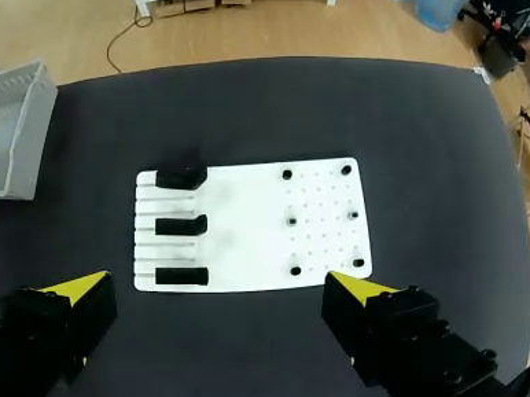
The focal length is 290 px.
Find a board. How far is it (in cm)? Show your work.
Position in the image: (327, 246)
Edge pixels: (245, 165), (254, 291)
Size in pixels = sqrt((254 - 245)^2 + (291 - 165)^2) = 126 px
Physical size ≈ 15.8 cm
Depth = focal length * physical size / size in pixels = 290 * 15.8 / 126 = 36.4 cm
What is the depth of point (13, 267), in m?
0.359
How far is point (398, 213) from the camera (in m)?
0.340
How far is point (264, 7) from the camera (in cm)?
148.4
